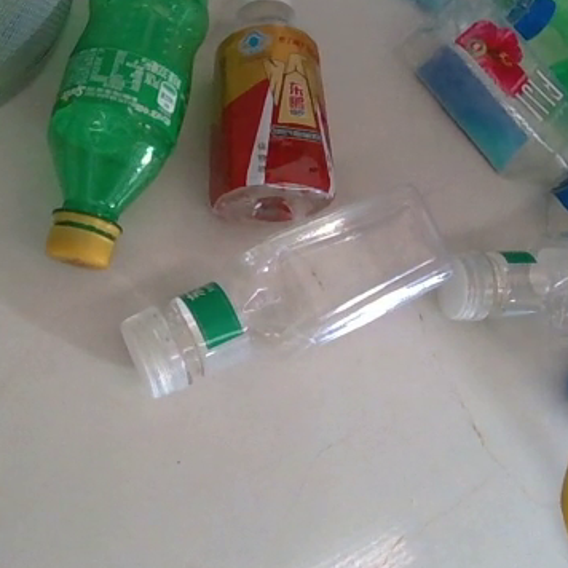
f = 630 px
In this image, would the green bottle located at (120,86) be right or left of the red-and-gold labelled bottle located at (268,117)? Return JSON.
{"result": "left"}
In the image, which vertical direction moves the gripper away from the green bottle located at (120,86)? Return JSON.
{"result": "down"}
